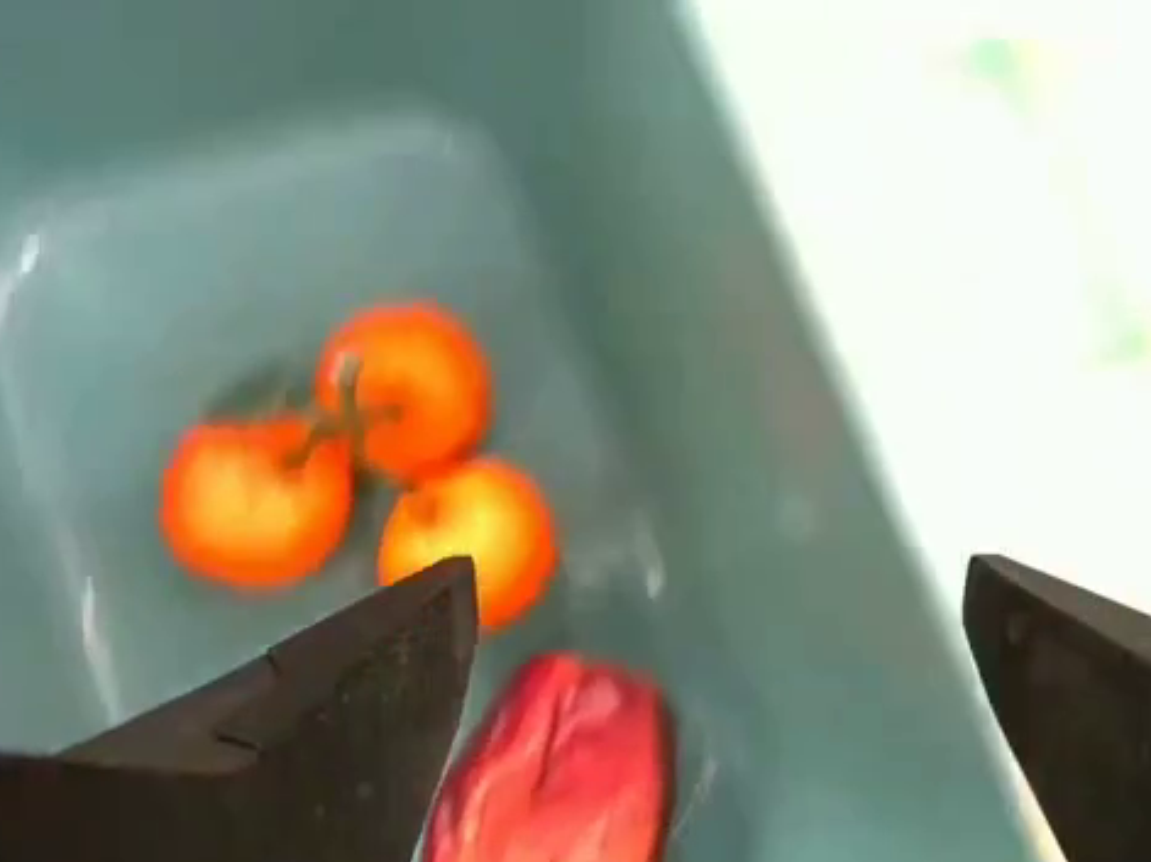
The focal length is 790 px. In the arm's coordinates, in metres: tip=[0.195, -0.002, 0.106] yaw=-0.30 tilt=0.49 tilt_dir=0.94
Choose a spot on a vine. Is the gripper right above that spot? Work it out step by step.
Vine: pixel (355, 465)
Where the gripper would land: (621, 557)
Gap right in the picture ≈ -0.074 m
Gap up in the picture ≈ 0.025 m
Picture right, in the arm's axes = (cos(yaw), sin(yaw)) = (cos(-0.30), sin(-0.30)) = (0.955, -0.296)
Picture up, in the arm's axes = (-sin(yaw), cos(yaw)) = (0.296, 0.955)
Move = gap right × picture right + gap up × picture up = -0.074 × (0.955, -0.296) + 0.025 × (0.296, 0.955) = (-0.063, 0.046) m
Target = tip + move = (0.195, -0.002) + (-0.063, 0.046) = (0.132, 0.044) m
Length of the move = √((-0.063)² + 0.046²) = 0.078 m
Lined up (within 0.02 m)? 0.078 ≥ 0.02, so no
